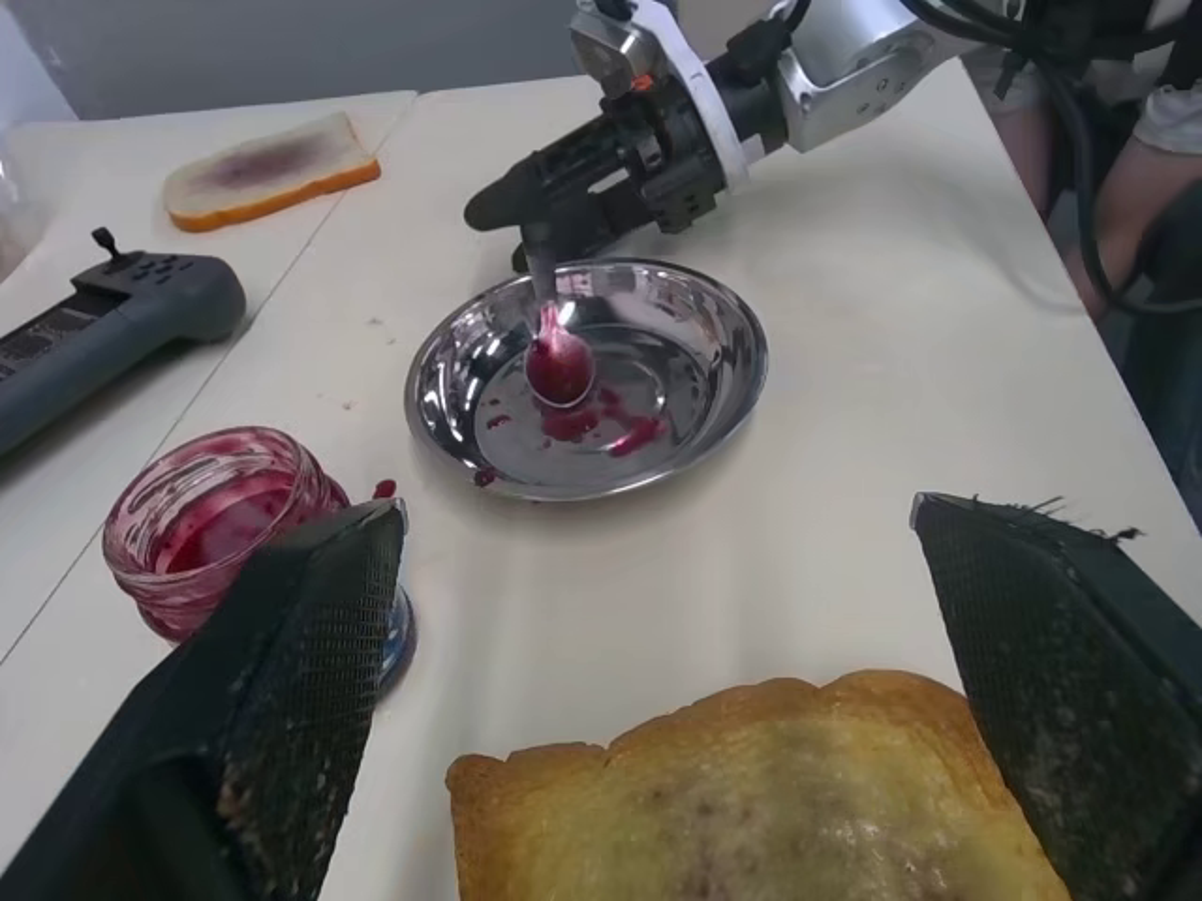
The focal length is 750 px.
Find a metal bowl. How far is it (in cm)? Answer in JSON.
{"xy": [678, 346], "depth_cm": 31.6}
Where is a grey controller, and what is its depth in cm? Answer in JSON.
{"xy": [139, 301], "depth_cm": 35.3}
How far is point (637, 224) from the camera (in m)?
0.357
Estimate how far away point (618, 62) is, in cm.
32.6
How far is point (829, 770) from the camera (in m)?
0.177
